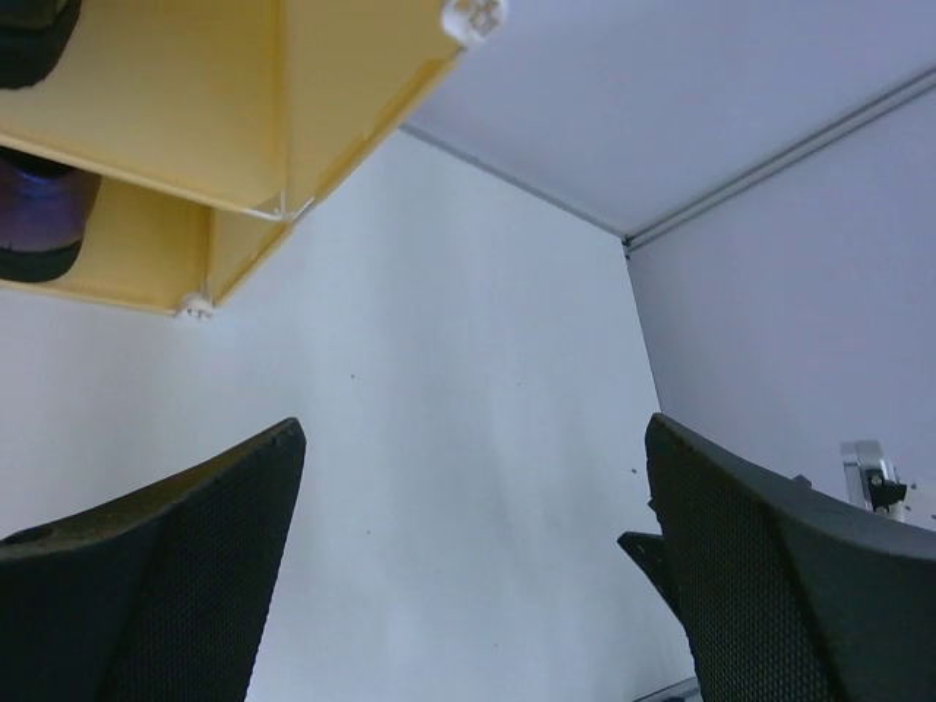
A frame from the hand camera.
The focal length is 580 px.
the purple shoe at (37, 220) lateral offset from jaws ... 270 mm left
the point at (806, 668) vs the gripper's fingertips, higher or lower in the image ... lower
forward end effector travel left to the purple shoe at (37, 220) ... 208 mm
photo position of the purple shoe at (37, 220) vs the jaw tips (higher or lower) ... higher
